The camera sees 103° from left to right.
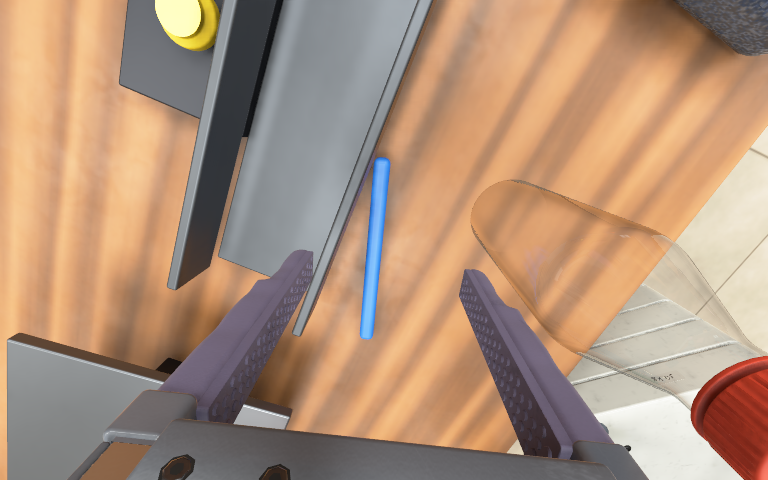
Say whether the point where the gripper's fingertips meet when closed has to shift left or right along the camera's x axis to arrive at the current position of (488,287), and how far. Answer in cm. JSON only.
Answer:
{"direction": "right", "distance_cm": 4.8}

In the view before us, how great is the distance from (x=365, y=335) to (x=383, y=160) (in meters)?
0.171

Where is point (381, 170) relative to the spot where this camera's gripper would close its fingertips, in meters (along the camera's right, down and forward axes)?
(-0.004, -0.076, 0.086)

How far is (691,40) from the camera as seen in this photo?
0.226 m

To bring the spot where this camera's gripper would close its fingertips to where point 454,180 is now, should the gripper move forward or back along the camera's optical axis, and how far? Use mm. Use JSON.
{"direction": "forward", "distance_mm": 100}

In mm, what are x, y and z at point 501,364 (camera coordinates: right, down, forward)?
(41, 43, 107)

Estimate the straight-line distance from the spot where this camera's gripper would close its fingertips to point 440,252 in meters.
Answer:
0.133

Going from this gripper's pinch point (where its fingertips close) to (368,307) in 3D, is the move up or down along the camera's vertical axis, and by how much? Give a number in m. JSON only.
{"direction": "down", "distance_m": 0.047}

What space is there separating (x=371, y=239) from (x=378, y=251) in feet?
0.043

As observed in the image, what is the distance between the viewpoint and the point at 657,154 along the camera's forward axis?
253mm

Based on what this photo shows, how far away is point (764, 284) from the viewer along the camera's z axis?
1.126 metres

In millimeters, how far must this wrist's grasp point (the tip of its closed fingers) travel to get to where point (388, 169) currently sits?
116

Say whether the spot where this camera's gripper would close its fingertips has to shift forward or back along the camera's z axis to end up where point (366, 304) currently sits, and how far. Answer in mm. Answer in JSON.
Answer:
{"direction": "forward", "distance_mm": 128}

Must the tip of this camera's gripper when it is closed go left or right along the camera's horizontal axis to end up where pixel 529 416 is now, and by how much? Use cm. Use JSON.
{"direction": "right", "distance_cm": 3.9}

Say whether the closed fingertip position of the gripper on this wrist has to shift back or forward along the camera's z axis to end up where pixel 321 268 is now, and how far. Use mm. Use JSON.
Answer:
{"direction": "forward", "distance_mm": 49}

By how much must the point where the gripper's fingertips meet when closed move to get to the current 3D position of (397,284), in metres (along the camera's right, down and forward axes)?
(0.011, 0.025, 0.135)

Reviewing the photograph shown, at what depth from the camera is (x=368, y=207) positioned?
278 millimetres

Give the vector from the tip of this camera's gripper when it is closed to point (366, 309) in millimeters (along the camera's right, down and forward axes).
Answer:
(-19, 49, 130)

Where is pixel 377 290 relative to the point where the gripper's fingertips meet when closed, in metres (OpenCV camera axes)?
(-0.008, 0.030, 0.127)
